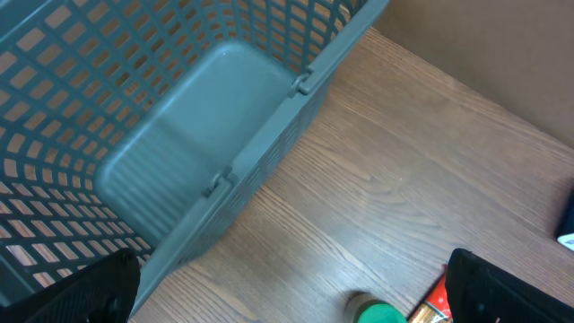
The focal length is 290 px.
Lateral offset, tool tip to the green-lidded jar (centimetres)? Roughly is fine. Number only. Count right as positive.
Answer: +10
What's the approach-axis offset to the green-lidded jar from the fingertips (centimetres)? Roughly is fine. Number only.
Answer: 17
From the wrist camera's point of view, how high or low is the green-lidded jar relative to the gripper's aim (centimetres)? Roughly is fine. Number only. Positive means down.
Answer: +25
